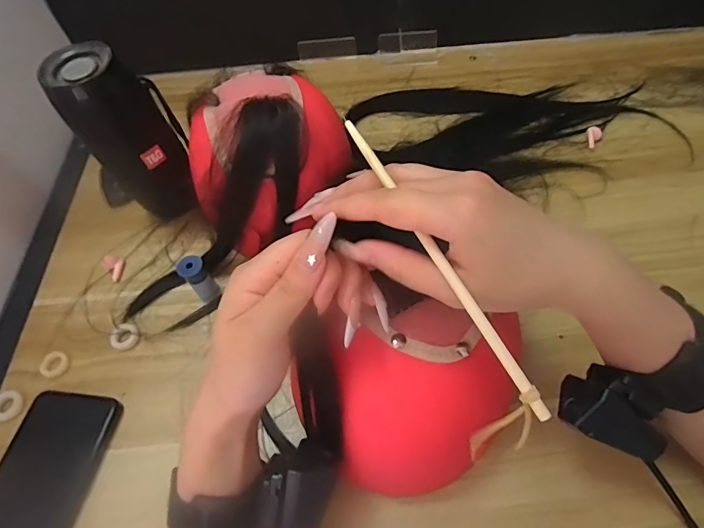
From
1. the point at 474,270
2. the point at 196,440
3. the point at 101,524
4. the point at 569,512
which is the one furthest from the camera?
the point at 101,524

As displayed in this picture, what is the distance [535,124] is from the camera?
21.25 inches

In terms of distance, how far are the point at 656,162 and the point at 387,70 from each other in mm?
355

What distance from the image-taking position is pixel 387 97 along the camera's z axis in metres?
0.587

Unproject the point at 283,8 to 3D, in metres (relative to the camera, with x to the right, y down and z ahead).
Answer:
(-0.090, -0.345, 0.603)

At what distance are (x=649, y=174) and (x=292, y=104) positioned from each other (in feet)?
1.262

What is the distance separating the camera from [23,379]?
17.06 inches

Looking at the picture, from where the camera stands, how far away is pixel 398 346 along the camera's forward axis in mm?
288

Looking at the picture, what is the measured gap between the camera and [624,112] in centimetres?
52.5

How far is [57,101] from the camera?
38.0 cm

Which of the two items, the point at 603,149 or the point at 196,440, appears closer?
the point at 196,440

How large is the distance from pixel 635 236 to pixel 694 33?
1.189 feet

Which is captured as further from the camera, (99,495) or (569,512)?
(99,495)

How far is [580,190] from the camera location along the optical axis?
47.6cm

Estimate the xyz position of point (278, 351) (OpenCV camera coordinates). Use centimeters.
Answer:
(-3.7, 4.5, 24.6)

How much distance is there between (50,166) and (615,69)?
699mm

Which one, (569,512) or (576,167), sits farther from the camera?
(576,167)

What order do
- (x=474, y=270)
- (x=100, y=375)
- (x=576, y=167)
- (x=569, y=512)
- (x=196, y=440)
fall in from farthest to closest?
(x=576, y=167), (x=100, y=375), (x=569, y=512), (x=196, y=440), (x=474, y=270)

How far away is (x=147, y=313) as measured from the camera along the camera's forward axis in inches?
17.93

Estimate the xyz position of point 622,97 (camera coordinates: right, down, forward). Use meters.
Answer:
(0.338, -0.209, 0.536)

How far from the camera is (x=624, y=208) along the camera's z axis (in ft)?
1.497

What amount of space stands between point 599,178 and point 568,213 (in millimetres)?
62

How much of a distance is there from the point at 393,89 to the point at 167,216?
0.321m
